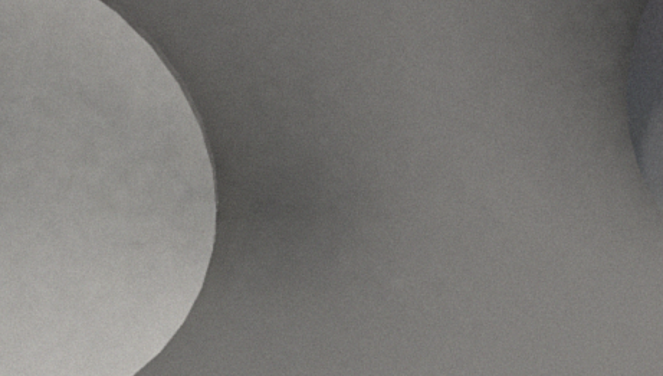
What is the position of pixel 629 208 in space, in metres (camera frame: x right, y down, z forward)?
(0.059, 0.004, 0.191)

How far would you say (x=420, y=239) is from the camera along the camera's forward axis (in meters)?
0.19

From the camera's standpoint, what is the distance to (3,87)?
0.18 meters

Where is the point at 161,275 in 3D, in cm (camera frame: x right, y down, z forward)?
(-3.3, 1.7, 19.1)

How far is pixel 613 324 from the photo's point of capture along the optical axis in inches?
7.90

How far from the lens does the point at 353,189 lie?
0.19m

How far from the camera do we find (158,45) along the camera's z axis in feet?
0.58

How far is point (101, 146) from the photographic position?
0.594 feet

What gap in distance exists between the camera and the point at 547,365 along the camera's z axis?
0.20m

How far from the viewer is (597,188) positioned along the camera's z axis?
0.19 metres

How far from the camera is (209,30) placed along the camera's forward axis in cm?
17.7

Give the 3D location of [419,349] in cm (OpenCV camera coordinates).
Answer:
(1.8, 3.4, 20.2)
